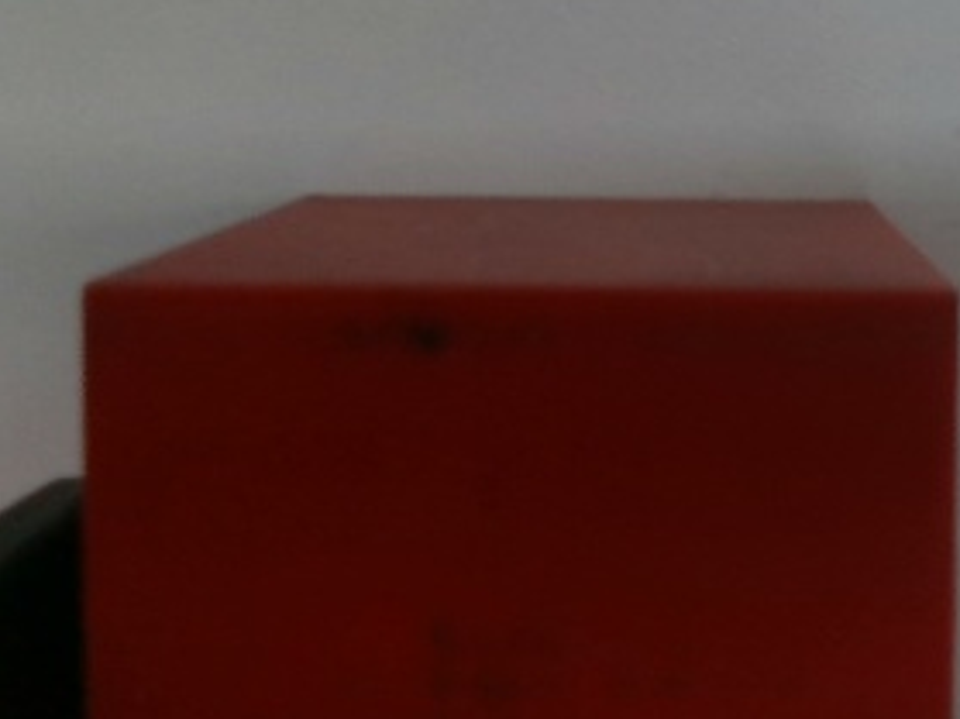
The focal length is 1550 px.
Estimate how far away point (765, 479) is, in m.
0.094
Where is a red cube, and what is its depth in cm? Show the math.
Pixel: (521, 490)
Edge pixels: (87, 490), (951, 490)
Size in pixels = 951 - 87 = 864 px
Physical size ≈ 5.2 cm
Depth = focal length * physical size / size in pixels = 1550 * 5.2 / 864 = 9.3 cm
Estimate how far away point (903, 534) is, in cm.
9.4
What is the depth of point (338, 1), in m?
0.144
